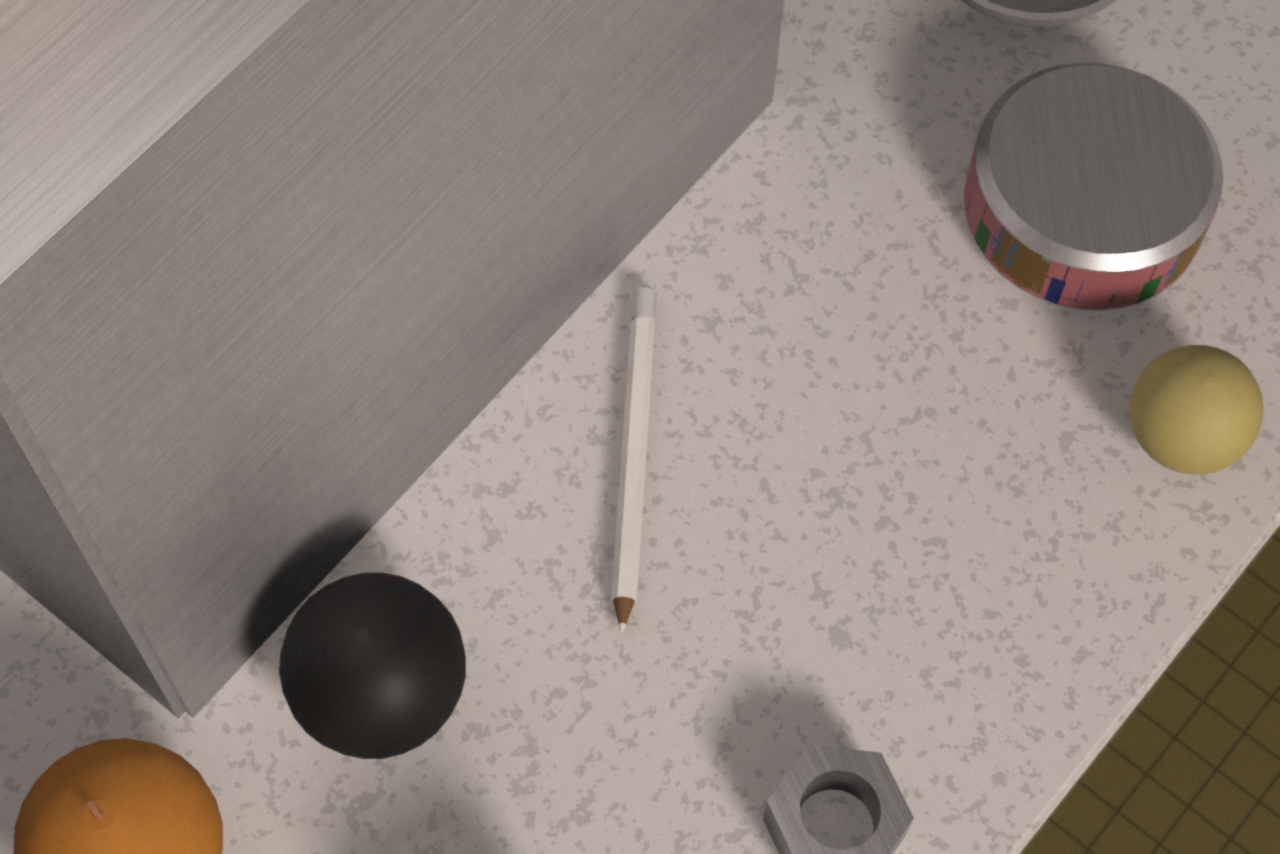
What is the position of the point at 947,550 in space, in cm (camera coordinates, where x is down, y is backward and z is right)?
(4.1, -70.0, 10.1)

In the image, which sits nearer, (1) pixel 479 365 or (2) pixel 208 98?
(2) pixel 208 98

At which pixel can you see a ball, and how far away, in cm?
(1196, 409), 67.9 cm

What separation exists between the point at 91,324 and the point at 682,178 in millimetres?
308

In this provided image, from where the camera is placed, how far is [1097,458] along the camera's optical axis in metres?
0.716

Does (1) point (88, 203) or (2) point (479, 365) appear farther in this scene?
(2) point (479, 365)

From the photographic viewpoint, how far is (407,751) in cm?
64.7

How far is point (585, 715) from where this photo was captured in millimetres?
674

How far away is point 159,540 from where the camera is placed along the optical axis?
576 mm

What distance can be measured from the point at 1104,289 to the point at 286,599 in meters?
0.293

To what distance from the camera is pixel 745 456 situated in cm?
71.5

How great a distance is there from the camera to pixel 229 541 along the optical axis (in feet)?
2.014

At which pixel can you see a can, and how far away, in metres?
(1092,186), 0.722 metres

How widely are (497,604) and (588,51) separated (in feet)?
0.607

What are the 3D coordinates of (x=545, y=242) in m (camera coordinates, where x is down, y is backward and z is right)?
(-0.059, -0.677, -0.030)

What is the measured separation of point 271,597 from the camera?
666mm

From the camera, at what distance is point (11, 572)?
26.72 inches

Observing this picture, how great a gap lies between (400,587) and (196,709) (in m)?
0.084

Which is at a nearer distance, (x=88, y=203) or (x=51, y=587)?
(x=88, y=203)
